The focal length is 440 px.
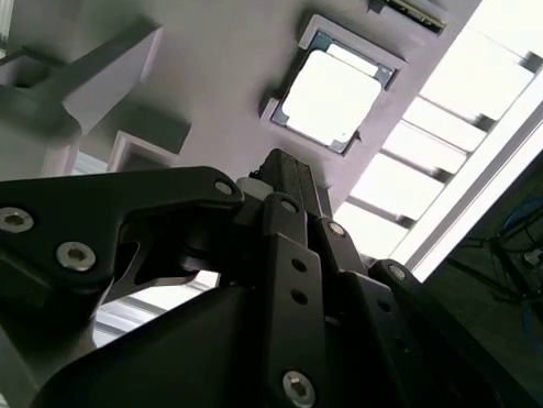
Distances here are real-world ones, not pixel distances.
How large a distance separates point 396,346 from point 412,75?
0.193 m

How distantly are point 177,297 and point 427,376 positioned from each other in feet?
0.930

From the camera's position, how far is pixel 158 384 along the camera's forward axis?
0.063m

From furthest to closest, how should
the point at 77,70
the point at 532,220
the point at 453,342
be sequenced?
1. the point at 532,220
2. the point at 77,70
3. the point at 453,342

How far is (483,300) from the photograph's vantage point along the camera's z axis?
57.06 inches

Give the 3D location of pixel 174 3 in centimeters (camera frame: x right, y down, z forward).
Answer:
(-5.0, -10.4, 22.3)

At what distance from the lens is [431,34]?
0.207 m

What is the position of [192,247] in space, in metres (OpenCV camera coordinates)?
(-0.020, 0.011, 0.110)

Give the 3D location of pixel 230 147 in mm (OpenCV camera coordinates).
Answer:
(-25, -34, 266)

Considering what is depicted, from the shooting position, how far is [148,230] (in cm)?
10.0

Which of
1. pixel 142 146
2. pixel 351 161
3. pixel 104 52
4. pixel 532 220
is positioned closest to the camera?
pixel 104 52

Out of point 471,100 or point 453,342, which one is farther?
point 471,100

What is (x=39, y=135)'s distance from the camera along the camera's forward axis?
113 millimetres

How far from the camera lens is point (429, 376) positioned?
81 millimetres

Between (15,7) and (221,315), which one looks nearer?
(221,315)

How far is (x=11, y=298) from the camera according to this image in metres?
0.070

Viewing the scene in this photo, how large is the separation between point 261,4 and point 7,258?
7.69 inches

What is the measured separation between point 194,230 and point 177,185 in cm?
1.2

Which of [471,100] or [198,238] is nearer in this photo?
[198,238]

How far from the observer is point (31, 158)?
116 mm

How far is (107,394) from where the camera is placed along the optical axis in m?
0.058

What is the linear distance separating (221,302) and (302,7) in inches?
7.32

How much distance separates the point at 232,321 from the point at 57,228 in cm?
3.6
